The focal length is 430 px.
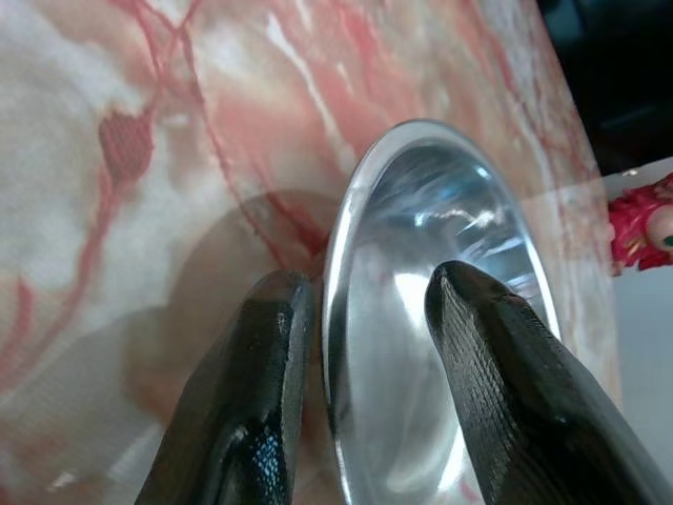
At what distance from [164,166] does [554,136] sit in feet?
1.888

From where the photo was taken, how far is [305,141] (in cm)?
17.4

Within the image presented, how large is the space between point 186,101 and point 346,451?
0.370 feet

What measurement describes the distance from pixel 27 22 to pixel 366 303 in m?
0.133

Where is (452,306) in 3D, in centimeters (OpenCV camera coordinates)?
(2.3, 1.1, 8.8)

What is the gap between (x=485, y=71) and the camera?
1.258 ft

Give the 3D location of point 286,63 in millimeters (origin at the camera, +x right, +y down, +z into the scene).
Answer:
(-22, -79, 176)

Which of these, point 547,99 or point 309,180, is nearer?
point 309,180

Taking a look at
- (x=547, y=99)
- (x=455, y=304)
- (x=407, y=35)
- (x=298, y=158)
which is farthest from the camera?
(x=547, y=99)

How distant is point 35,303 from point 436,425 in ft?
0.506

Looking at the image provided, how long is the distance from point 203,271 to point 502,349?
0.088 metres

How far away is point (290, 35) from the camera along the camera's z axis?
183 mm

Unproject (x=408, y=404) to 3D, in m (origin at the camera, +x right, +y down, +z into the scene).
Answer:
(0.028, 0.062, 0.176)

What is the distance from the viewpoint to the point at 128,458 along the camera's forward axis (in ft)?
0.321

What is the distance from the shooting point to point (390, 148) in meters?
0.141

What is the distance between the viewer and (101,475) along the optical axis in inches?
3.68

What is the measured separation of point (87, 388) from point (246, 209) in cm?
7.0

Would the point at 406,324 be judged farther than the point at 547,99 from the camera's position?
No

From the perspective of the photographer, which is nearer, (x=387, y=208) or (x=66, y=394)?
(x=66, y=394)

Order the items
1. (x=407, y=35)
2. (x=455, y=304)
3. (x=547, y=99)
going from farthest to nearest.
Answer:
(x=547, y=99) → (x=407, y=35) → (x=455, y=304)

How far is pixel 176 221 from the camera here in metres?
0.123

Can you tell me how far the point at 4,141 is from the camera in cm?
9.5

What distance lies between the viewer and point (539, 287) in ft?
0.717
